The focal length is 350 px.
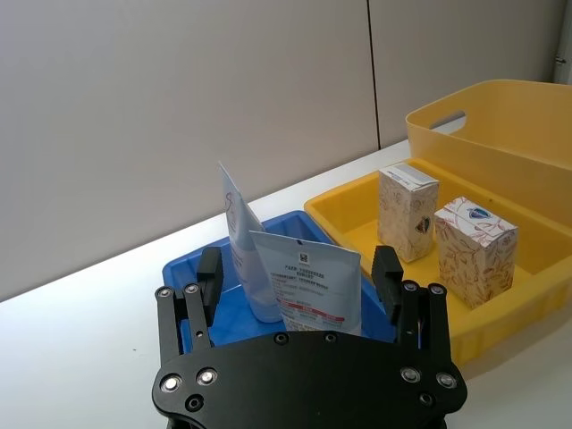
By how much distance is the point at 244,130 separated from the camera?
1.692 ft

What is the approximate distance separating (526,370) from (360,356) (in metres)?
0.267

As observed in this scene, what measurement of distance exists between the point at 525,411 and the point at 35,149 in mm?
547

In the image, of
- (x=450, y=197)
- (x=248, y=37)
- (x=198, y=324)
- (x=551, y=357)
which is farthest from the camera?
(x=248, y=37)

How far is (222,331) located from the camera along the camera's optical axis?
386mm

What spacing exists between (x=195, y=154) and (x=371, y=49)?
313 mm

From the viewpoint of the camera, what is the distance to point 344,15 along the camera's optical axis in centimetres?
49.7

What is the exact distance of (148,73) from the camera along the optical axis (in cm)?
42.7

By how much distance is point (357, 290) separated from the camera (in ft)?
0.695

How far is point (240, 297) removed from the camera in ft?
1.384

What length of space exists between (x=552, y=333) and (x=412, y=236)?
0.147 metres

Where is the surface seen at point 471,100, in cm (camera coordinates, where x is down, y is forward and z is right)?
(-16.4, 49.7, 26.5)

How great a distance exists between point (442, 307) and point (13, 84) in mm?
462

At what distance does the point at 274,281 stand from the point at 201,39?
343 mm

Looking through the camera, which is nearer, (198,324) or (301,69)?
(198,324)

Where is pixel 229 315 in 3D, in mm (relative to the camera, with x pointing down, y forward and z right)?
(114, 402, -64)

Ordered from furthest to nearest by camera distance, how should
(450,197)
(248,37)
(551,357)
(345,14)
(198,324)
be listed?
(345,14) → (248,37) → (450,197) → (551,357) → (198,324)

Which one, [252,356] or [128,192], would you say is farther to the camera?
[128,192]

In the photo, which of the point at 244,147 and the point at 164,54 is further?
the point at 244,147

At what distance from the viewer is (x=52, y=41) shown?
1.226 ft

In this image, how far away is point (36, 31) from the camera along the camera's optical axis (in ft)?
1.197

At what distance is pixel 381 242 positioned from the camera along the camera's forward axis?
1.425ft

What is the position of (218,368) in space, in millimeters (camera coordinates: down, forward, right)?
(46, 106, -20)
